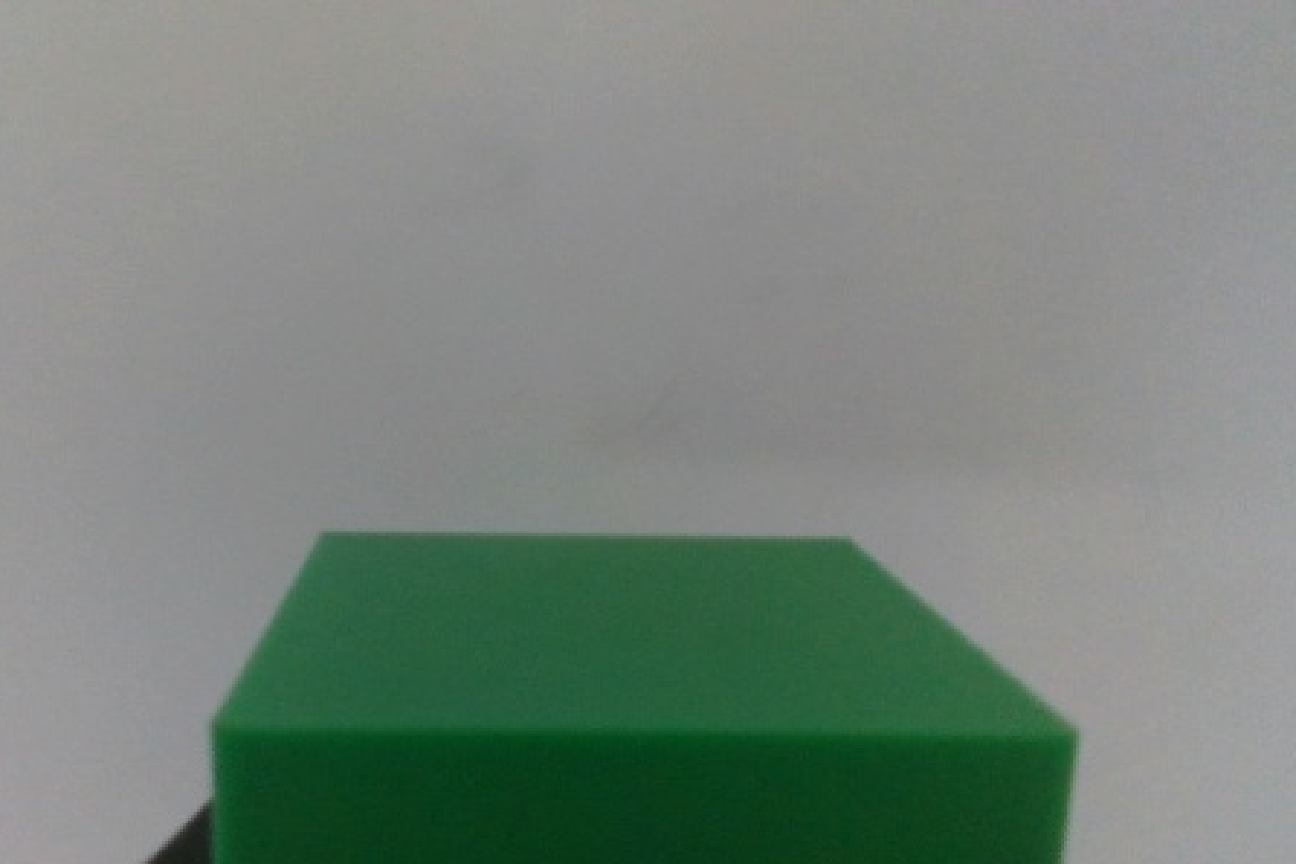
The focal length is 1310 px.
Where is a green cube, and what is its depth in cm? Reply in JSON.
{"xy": [642, 787], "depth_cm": 7.6}
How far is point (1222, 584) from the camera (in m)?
0.183
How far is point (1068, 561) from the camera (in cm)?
18.2
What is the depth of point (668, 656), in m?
0.087
